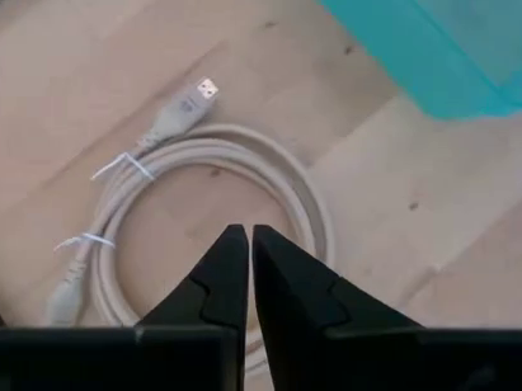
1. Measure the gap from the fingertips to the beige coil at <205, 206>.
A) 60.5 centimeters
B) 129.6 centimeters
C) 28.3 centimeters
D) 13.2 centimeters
D)
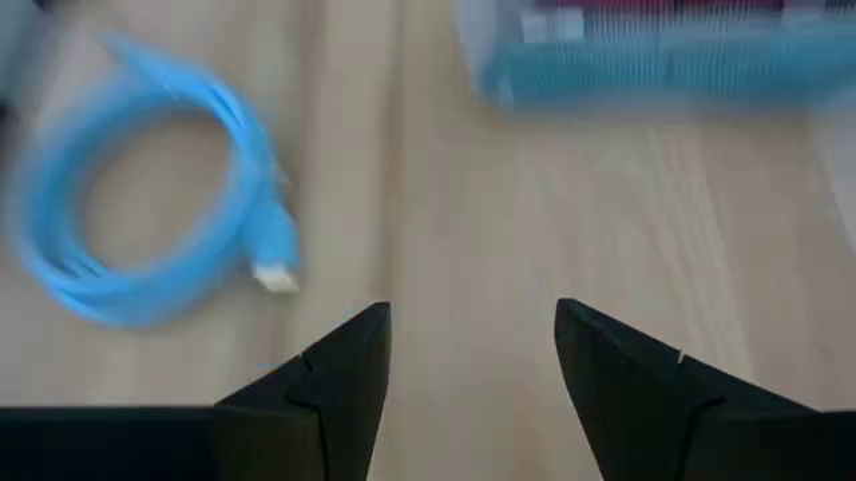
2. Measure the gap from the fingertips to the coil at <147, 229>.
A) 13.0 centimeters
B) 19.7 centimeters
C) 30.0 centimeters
B)
